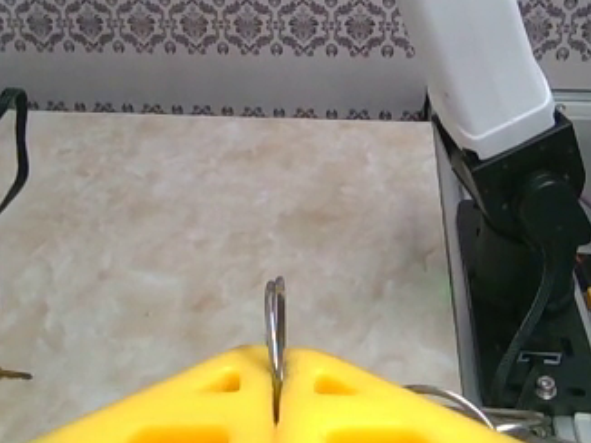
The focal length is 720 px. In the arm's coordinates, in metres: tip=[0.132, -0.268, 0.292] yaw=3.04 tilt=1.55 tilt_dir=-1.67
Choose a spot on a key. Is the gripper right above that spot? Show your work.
Key: pixel (6, 374)
Where the gripper would land: below the picture
Offset right in the picture ≈ -0.184 m
Offset up in the picture ≈ 0.259 m
Picture right, in the arm's axes = (cos(yaw), sin(yaw)) = (cos(3.04), sin(3.04)) = (-0.995, 0.101)
Picture up, in the arm's axes = (-sin(yaw), cos(yaw)) = (-0.101, -0.995)
Move = offset right × picture right + offset up × picture up = -0.184 × (-0.995, 0.101) + 0.259 × (-0.101, -0.995) = (0.157, -0.276) m
Goal = tip + move = (0.132, -0.268) + (0.157, -0.276) = (0.289, -0.544) m
Length of the move = √(0.157² + (-0.276)²) = 0.318 m
Lined up (within 0.02 m)? 0.318 ≥ 0.02, so no
